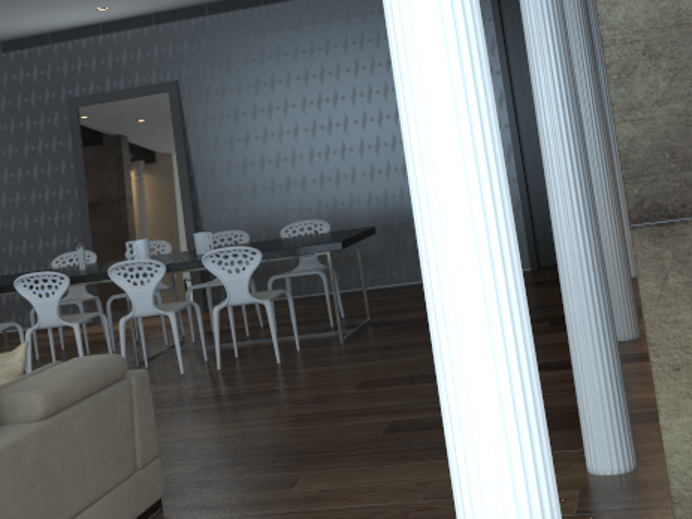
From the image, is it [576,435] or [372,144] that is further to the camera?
[372,144]

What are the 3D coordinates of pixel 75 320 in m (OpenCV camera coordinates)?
(-1.95, 0.44, 9.53)

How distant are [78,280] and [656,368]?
20.6 feet

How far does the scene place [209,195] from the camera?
516 inches

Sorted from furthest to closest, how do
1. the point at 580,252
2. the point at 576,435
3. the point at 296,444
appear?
the point at 296,444 → the point at 576,435 → the point at 580,252

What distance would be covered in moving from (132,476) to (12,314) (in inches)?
345

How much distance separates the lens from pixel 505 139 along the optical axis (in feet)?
40.7

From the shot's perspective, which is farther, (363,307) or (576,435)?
(363,307)

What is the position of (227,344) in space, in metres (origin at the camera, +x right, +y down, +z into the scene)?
(-0.91, 0.65, 10.29)

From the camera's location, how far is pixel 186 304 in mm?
9488

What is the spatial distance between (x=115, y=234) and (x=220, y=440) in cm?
668

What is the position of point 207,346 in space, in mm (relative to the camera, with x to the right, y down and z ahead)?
(-1081, 668, 10328)

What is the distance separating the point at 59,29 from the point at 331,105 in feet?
9.55

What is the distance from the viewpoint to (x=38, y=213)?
44.4 ft

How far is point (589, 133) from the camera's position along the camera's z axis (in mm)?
7990

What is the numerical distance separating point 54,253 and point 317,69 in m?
3.36

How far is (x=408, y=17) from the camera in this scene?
2.25m

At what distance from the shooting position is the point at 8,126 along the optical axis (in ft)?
44.3

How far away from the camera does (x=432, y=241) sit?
2.30 metres

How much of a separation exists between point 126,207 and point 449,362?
11154 mm

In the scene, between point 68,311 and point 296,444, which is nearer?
point 296,444

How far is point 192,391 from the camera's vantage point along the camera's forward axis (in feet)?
27.8

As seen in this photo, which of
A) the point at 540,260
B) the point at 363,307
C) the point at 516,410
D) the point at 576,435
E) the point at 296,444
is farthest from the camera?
the point at 540,260
